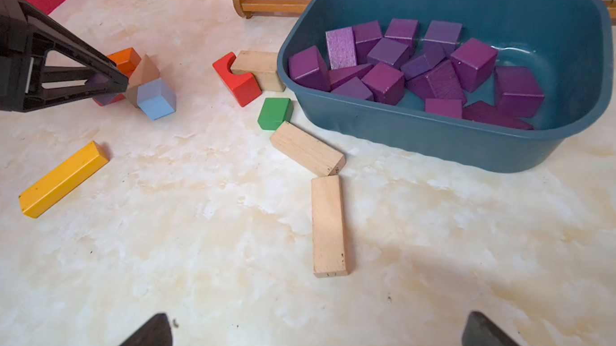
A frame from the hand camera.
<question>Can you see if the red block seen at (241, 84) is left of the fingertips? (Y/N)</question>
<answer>Y</answer>
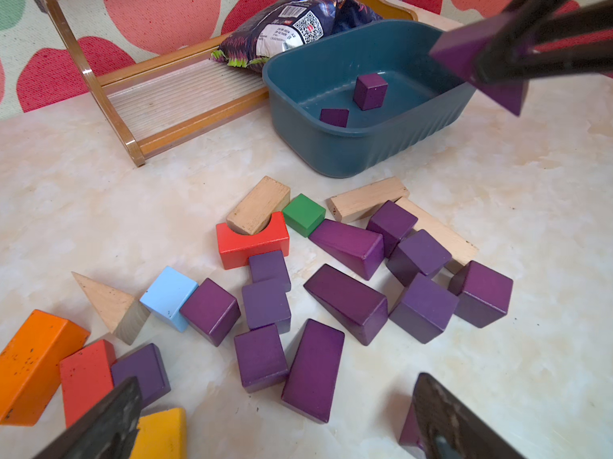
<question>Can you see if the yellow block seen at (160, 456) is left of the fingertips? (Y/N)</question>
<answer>Y</answer>
